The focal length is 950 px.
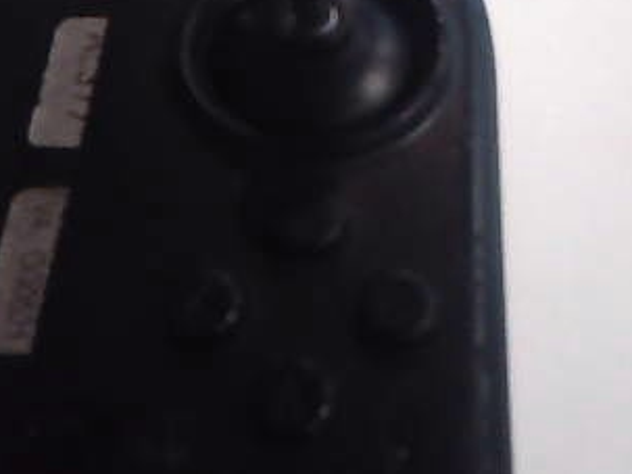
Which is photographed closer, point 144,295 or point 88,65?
point 144,295

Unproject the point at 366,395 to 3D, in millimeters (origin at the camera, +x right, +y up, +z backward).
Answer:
(4, -14, -84)

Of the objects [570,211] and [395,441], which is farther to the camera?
[570,211]

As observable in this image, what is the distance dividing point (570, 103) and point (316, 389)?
80 mm

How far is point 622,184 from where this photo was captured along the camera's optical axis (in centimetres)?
13.7

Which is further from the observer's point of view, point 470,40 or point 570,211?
point 570,211

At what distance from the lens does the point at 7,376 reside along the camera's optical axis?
100 millimetres

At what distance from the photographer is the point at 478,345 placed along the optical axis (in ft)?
0.282

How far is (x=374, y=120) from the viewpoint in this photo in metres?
0.097

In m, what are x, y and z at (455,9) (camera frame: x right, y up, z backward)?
(0.016, 0.025, -0.104)

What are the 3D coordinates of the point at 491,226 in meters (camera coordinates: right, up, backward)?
(0.017, 0.001, -0.093)

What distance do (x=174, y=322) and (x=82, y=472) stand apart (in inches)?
0.58

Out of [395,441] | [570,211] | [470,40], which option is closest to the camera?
[395,441]

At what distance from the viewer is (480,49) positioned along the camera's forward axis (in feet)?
0.338

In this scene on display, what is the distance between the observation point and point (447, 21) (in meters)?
0.103

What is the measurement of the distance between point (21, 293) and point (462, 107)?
2.00 inches

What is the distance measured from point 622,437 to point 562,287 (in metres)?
0.022

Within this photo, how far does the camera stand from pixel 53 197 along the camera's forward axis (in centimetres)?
11.0

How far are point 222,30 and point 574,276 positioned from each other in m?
0.061

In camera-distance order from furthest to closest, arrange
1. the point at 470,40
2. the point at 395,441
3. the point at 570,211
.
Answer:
the point at 570,211
the point at 470,40
the point at 395,441

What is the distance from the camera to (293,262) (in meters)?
0.092

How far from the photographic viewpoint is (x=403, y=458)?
82 millimetres

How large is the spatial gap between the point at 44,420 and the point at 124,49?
0.041 meters
